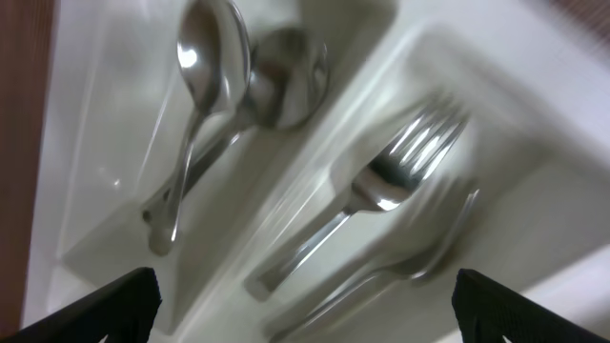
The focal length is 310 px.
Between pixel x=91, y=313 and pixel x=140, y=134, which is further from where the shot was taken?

Pixel x=140, y=134

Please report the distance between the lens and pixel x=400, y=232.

17.5 centimetres

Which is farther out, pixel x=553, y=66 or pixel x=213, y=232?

Pixel x=213, y=232

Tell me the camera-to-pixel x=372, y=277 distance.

19.6 centimetres

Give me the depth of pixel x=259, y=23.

14.8 centimetres

